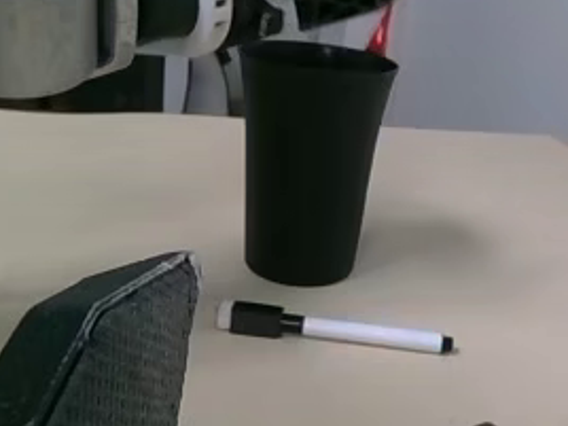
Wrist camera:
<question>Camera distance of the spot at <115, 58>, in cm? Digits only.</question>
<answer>31.9</answer>
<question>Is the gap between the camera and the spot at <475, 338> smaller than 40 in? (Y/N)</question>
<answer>Y</answer>
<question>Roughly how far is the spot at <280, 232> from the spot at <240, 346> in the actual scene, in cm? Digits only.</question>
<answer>7.6</answer>
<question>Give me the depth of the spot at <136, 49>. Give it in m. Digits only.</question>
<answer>0.343</answer>
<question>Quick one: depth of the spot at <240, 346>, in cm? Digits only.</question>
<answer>37.4</answer>
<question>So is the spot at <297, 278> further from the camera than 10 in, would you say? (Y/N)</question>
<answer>Y</answer>
